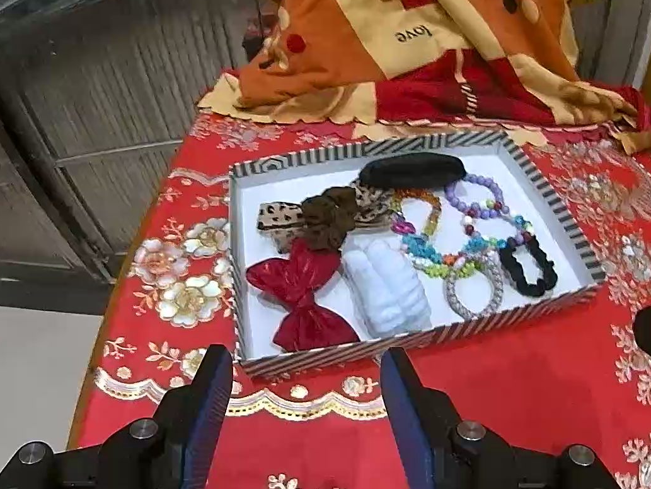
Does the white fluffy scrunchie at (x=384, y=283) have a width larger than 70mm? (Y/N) N
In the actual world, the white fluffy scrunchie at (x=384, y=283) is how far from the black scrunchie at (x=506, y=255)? About 134mm
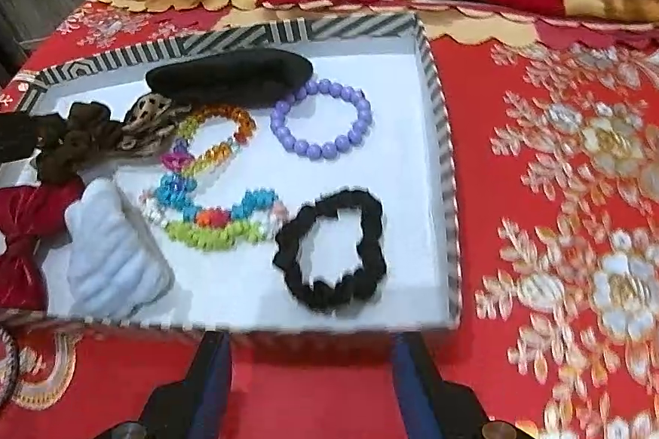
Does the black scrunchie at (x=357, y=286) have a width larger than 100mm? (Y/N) N
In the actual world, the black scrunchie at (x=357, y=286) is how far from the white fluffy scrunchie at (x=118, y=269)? About 120mm
